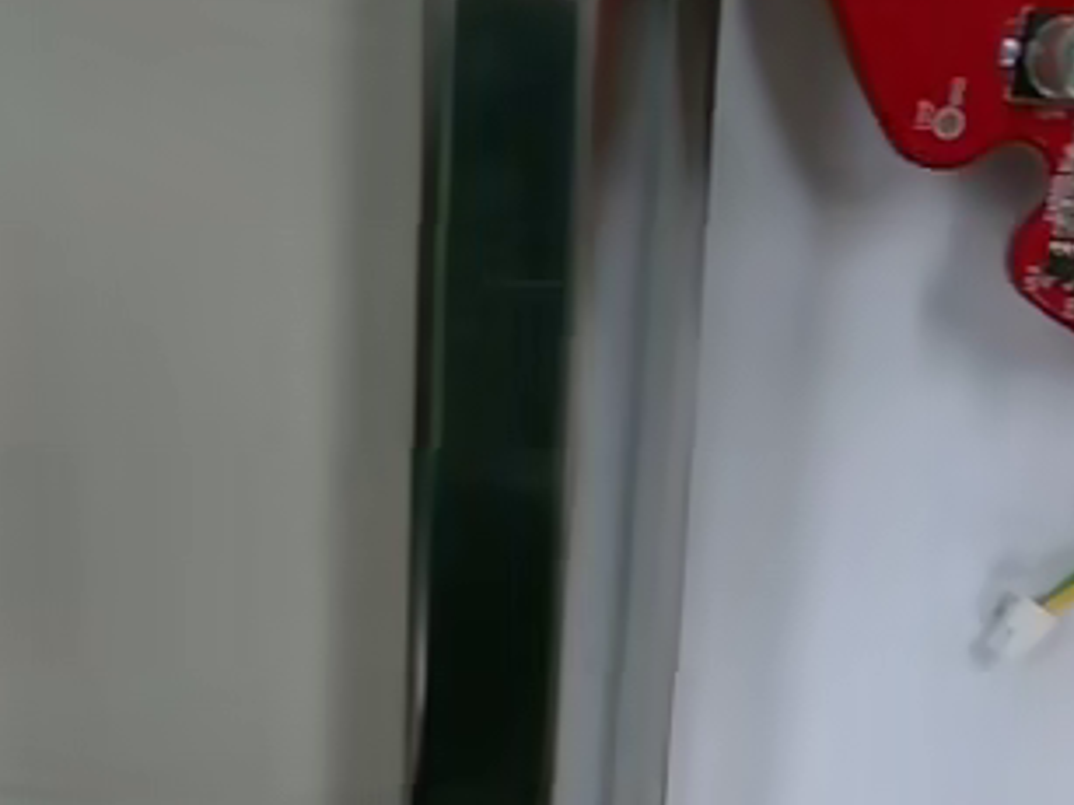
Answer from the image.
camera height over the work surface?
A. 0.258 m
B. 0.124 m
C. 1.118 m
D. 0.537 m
B
